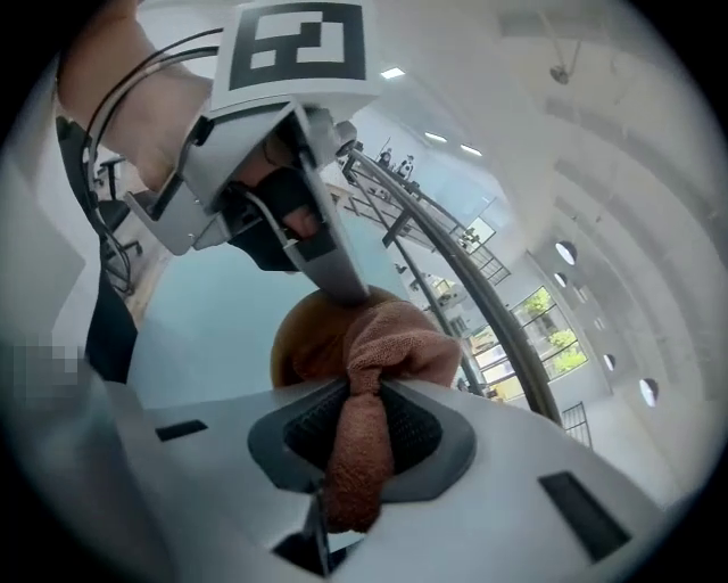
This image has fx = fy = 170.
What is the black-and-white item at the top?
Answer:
It is a square printed marker with a blocky black-and-white pattern.
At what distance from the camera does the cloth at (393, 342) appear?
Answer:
102 mm
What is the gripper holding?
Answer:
It is holding a reddish-brown fuzzy cloth.
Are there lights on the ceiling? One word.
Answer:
Yes
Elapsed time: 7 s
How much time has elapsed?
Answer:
7 seconds
